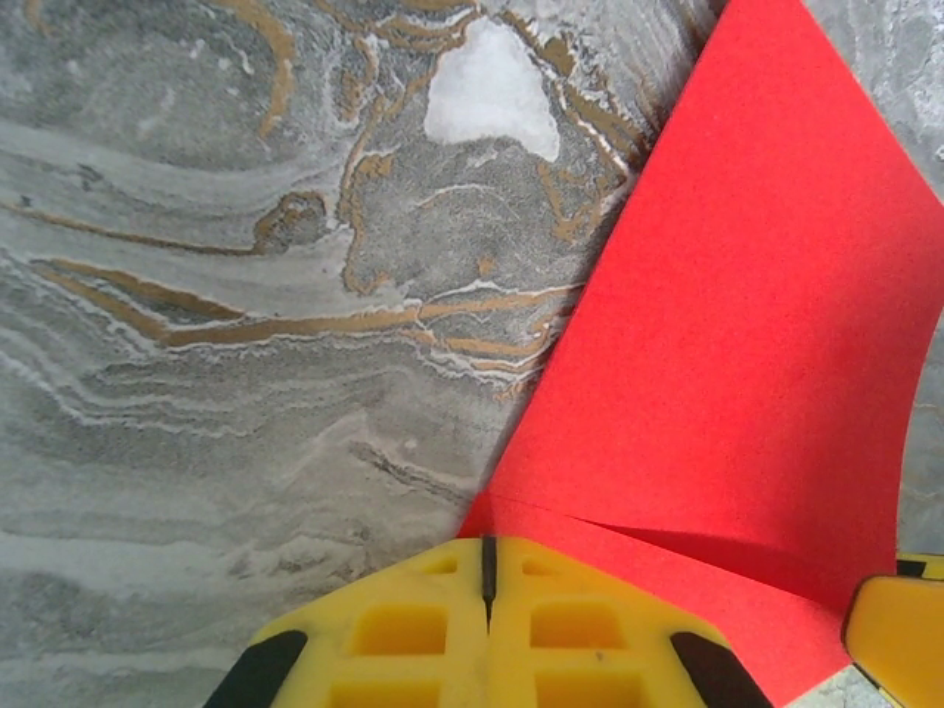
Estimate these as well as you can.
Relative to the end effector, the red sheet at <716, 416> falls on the right.
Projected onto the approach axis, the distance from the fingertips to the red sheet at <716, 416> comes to 2.5 cm.
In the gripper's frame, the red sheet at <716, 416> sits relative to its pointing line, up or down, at 1.4 cm up.
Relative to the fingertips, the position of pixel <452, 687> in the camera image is lower.
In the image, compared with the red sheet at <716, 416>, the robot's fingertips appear lower.
